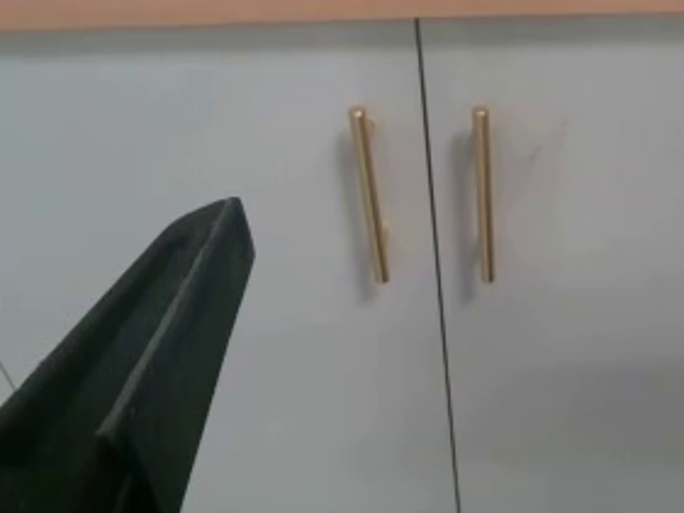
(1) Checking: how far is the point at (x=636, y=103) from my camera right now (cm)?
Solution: ~50.0 cm
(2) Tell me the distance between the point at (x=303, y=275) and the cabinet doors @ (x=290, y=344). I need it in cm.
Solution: ~8.2 cm
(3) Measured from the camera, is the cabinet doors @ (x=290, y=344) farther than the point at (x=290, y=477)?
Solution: No
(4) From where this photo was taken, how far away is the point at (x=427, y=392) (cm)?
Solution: ~72.2 cm
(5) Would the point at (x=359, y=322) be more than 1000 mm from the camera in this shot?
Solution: No
